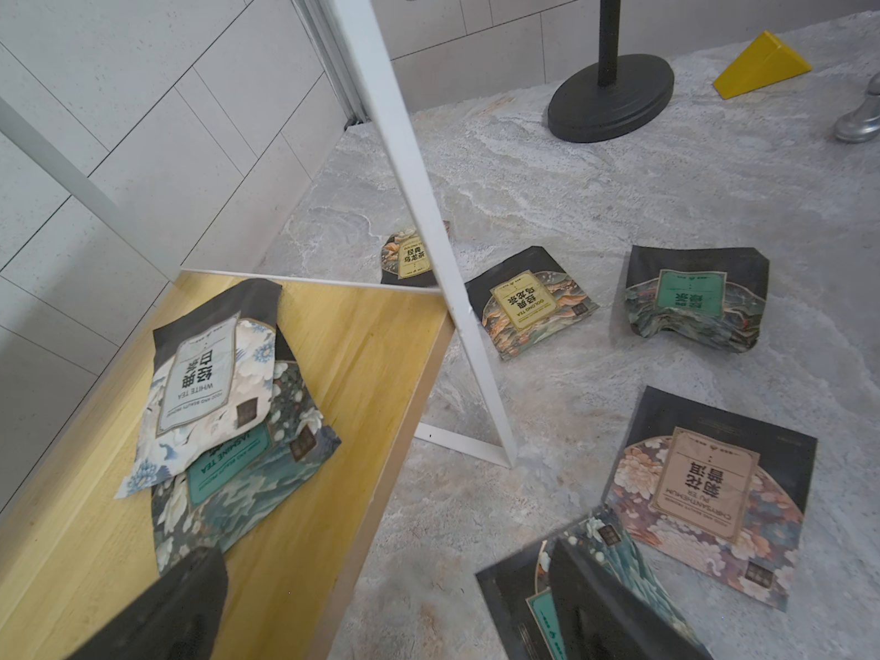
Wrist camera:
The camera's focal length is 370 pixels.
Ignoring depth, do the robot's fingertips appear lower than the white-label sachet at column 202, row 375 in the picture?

Yes.

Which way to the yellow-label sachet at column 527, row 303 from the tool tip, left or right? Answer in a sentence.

From the hand's current position, the yellow-label sachet at column 527, row 303 is to the right.

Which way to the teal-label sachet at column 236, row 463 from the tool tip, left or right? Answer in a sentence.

From the hand's current position, the teal-label sachet at column 236, row 463 is to the left.

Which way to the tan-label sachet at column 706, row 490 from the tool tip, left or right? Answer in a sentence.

From the hand's current position, the tan-label sachet at column 706, row 490 is to the right.

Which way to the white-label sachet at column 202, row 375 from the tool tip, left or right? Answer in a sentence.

From the hand's current position, the white-label sachet at column 202, row 375 is to the left.

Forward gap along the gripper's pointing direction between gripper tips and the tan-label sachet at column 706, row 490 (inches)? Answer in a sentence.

Projected onto the approach axis, the distance from the fingertips to the tan-label sachet at column 706, row 490 comes to 3.4 inches.

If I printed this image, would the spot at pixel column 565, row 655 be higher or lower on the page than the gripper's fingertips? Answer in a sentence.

In the image, the spot at pixel column 565, row 655 appears lower than the gripper's fingertips.

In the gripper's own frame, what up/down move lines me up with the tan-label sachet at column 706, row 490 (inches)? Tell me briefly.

It's 2.7 inches down in the gripper's frame.

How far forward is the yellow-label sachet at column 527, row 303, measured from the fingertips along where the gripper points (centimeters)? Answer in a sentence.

Only counting the approach direction, the yellow-label sachet at column 527, row 303 is forward of the fingertip plane by 22.5 centimeters.

